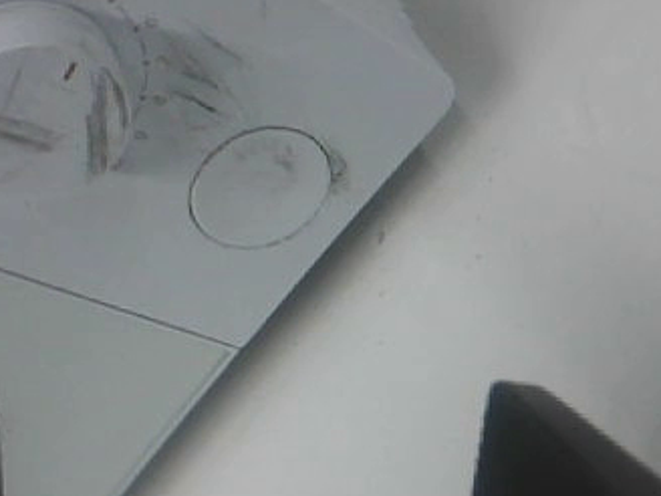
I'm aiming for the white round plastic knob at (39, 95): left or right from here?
left
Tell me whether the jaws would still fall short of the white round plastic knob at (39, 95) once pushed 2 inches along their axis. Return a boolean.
true
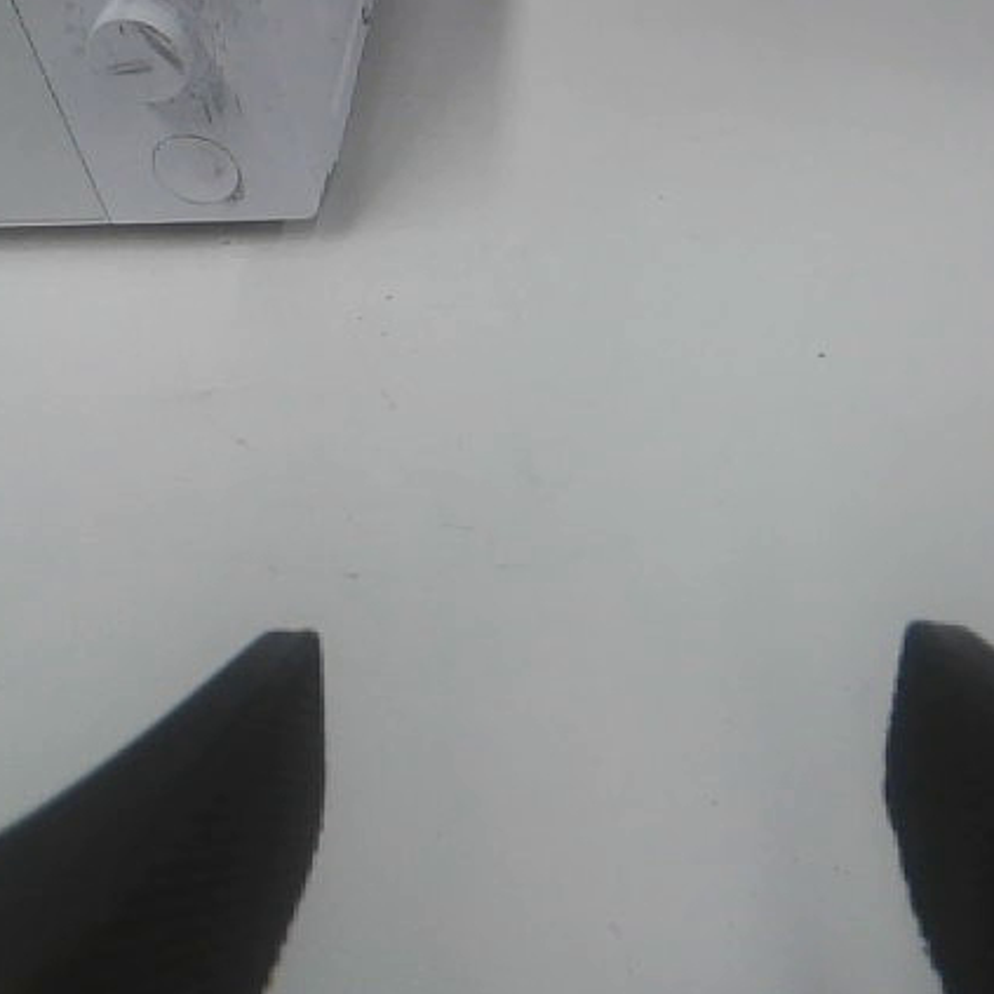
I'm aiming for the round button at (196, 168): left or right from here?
left
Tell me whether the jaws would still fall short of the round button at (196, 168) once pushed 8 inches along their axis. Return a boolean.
true
